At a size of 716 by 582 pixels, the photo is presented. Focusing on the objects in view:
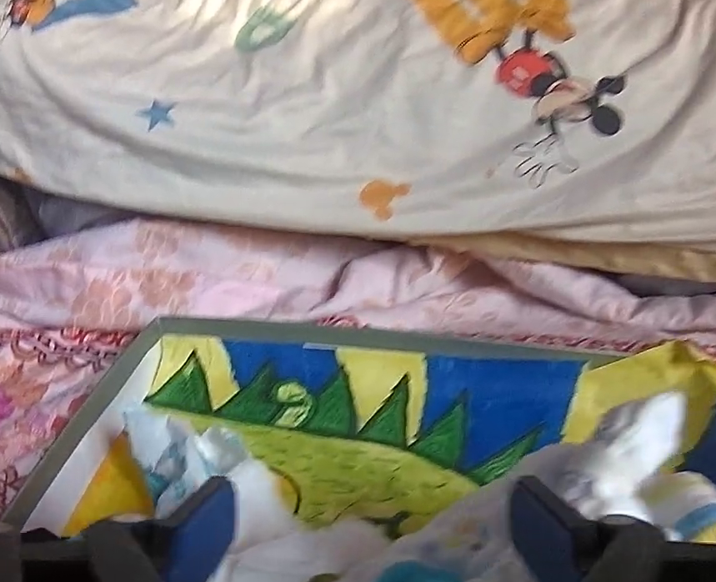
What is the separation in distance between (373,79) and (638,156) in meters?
0.18

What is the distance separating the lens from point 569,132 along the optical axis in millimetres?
372

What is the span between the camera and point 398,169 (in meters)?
0.40

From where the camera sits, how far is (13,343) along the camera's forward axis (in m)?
0.43

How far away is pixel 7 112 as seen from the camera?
43.6 cm

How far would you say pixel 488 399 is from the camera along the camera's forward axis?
1.146 ft

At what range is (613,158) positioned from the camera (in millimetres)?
364

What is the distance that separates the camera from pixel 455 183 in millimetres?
390

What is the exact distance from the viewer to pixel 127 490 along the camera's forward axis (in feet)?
1.05

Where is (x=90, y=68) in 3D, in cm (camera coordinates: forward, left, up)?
(43.8, 21.0, 17.7)

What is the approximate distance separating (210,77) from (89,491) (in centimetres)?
29.4

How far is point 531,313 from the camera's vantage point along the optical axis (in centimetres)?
42.2

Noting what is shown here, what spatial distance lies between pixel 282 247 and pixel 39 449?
21.9 cm

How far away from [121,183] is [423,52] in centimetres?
23.0

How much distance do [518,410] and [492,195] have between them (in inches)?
5.32

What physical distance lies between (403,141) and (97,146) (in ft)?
0.74

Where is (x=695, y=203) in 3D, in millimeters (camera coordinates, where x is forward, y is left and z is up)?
(350, -210, 59)

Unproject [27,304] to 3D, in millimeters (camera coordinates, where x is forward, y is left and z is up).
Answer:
(439, 257, -6)
